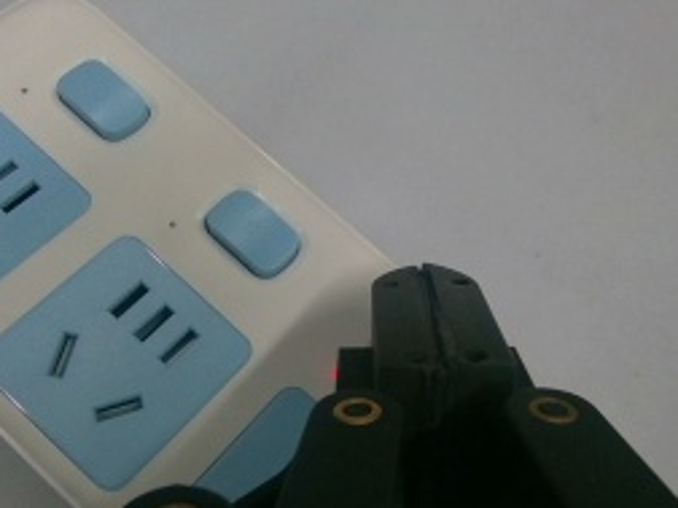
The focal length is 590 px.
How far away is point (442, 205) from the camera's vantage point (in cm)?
15.8

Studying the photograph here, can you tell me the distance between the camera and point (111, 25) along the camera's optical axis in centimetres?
13.2

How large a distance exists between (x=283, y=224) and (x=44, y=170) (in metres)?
0.047

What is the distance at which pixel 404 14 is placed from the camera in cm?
18.0

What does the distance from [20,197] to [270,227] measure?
4.7 cm

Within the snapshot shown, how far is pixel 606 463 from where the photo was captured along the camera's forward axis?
6.1 centimetres

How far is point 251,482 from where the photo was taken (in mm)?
102

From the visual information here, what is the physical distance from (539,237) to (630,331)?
3.5 cm

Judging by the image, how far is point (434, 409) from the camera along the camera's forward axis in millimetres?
79

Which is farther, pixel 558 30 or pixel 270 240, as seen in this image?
pixel 558 30

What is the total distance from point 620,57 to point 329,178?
10.6cm

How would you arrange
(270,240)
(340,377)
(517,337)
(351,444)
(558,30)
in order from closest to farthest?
(351,444)
(340,377)
(270,240)
(517,337)
(558,30)

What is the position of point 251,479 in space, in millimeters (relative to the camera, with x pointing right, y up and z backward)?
(-15, -40, -102)

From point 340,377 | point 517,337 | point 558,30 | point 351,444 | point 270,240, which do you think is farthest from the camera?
point 558,30

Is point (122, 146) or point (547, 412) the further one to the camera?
point (122, 146)

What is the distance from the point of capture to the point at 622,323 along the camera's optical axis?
0.496ft

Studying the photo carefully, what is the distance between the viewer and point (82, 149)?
0.389ft

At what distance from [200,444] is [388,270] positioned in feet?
0.161

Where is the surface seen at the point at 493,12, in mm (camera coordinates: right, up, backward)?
(49, 76, -185)

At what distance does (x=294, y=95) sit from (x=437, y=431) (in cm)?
11.3

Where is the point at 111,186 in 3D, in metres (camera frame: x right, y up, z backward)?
(-0.044, 0.013, -0.117)

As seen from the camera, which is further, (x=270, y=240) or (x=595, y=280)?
(x=595, y=280)

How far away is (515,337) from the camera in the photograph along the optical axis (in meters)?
0.147
